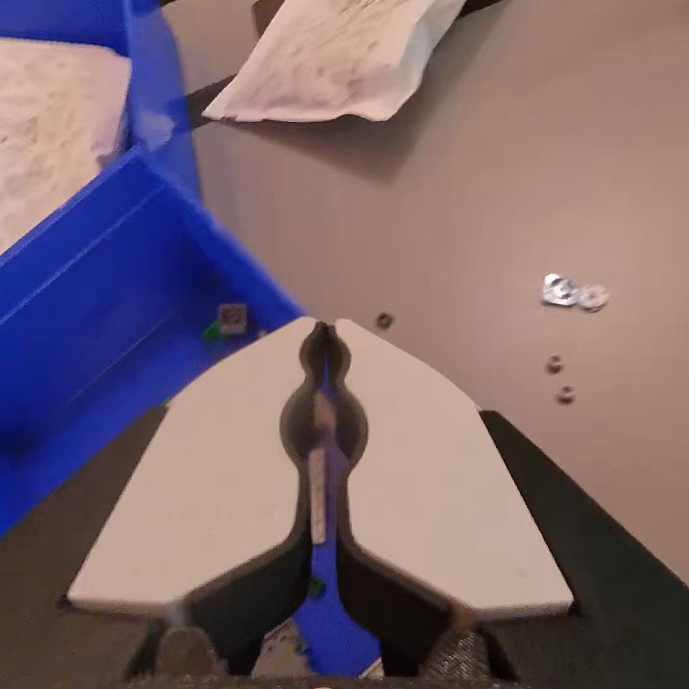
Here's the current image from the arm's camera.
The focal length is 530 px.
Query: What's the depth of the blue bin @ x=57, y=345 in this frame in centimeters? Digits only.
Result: 32.1
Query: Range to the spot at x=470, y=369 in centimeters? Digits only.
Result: 28.6
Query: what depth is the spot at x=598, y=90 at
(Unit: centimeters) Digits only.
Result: 34.1
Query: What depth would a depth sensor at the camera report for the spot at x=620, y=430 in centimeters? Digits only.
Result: 25.2
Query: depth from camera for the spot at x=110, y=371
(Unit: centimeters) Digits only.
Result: 35.3
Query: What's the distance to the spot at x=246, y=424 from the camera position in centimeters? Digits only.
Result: 9.0
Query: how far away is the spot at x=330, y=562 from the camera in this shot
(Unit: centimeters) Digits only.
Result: 26.0
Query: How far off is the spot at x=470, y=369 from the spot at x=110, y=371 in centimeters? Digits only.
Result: 23.7
